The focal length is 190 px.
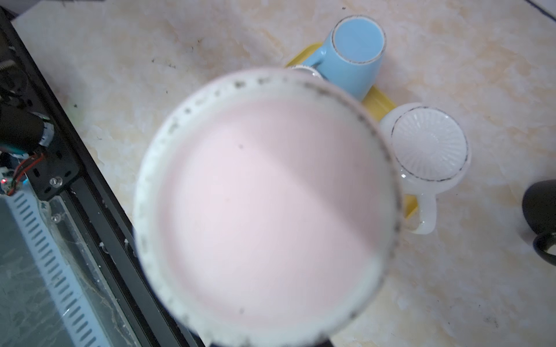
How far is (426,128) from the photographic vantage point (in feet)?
0.653

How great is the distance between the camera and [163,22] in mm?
355

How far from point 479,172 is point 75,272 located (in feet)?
1.918

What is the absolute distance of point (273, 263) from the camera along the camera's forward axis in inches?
2.53

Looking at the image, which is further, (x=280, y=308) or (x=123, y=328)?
(x=123, y=328)

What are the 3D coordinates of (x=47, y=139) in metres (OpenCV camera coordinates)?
(-0.345, -0.037, 0.302)

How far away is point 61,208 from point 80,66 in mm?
233

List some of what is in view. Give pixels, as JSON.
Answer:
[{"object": "pink mug", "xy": [268, 204]}]

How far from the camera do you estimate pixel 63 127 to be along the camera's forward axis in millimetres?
321

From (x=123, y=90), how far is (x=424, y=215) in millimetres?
456

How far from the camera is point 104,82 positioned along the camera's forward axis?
13.22 inches

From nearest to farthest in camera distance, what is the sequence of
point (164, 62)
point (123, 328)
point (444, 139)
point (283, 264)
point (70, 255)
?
point (283, 264), point (444, 139), point (123, 328), point (70, 255), point (164, 62)

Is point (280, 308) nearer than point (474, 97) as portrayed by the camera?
Yes

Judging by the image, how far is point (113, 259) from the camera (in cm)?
27.7

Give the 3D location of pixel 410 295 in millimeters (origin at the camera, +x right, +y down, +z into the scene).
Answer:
(180, 157, 249)

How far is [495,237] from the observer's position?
0.257 m

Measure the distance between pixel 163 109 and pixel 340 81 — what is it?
0.896ft

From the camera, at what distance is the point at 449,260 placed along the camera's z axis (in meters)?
0.255
